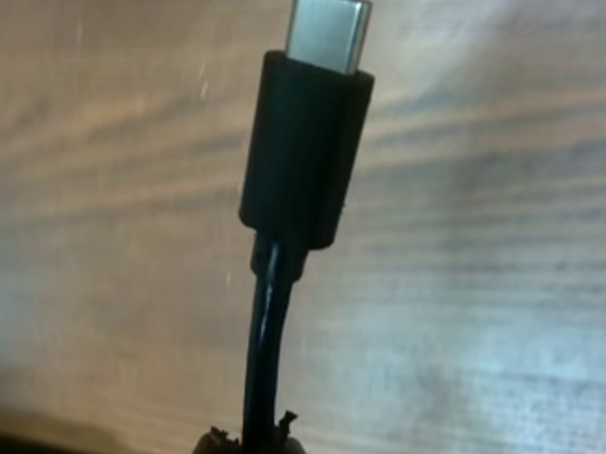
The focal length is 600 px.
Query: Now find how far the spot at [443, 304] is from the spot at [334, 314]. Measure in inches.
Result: 1.8
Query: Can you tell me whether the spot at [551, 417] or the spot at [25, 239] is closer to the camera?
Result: spot at [551, 417]
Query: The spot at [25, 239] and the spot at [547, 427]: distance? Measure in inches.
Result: 10.3
